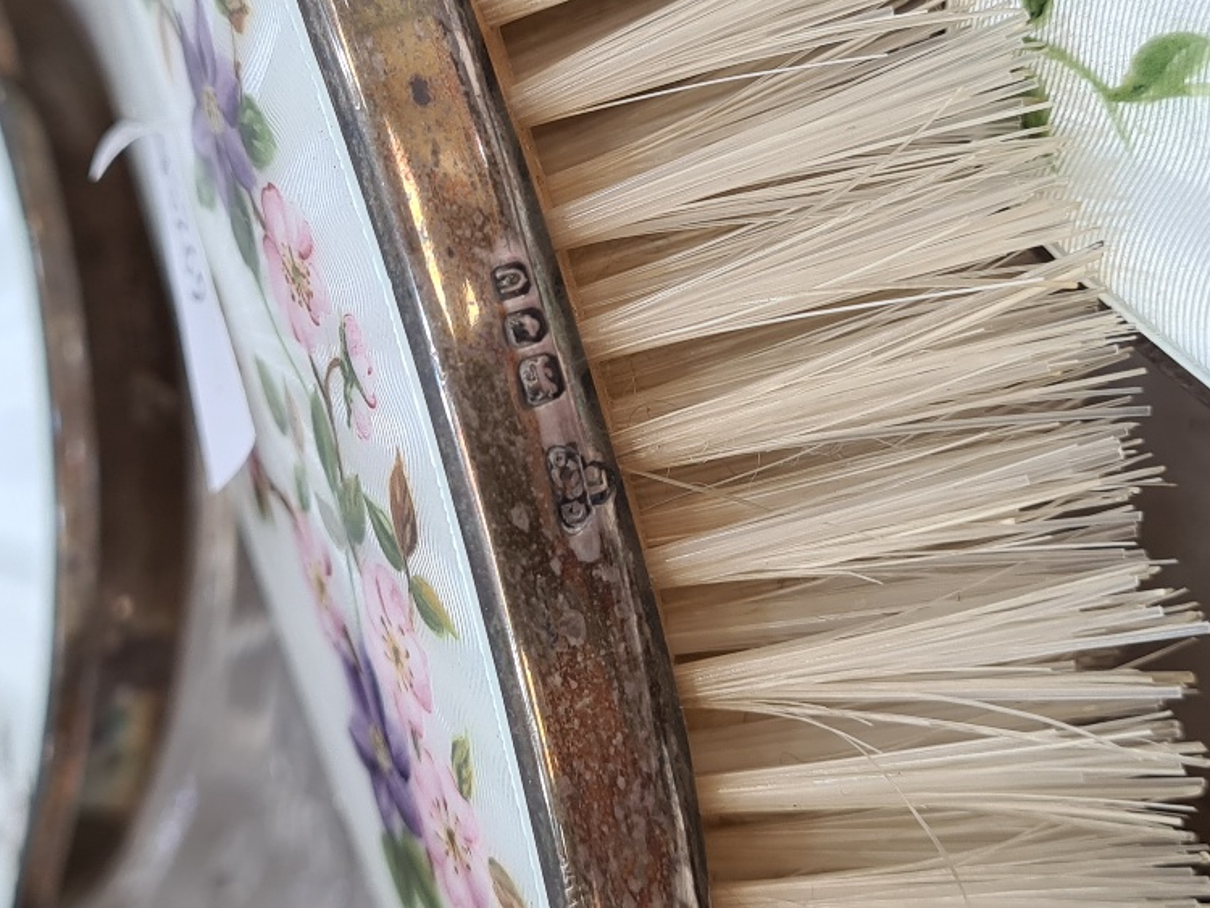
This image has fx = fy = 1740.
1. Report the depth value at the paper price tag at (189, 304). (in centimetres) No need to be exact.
That's 12 centimetres.
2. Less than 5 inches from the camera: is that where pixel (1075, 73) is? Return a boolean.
True
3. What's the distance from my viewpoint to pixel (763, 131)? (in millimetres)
Approximately 88 millimetres.
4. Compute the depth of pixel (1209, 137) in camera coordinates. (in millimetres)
Approximately 86 millimetres.
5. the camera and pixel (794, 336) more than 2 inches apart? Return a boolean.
True
